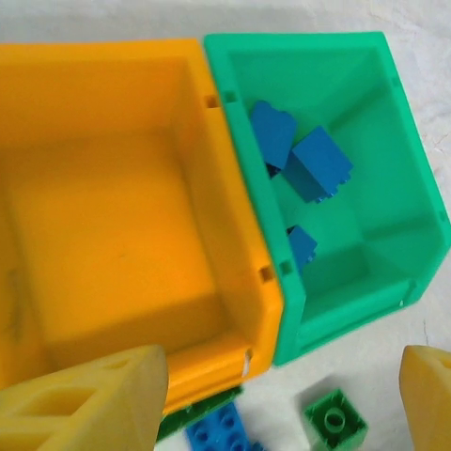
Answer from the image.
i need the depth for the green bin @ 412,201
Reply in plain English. That's 9.3 inches.
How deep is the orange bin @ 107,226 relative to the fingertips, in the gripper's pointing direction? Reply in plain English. The orange bin @ 107,226 is 5.1 inches ahead.
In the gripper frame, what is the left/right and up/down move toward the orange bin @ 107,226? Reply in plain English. It's 4.1 inches to the left and 1.0 inches down in the gripper's frame.
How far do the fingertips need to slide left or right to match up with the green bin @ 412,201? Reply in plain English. 3.3 inches to the right or so.
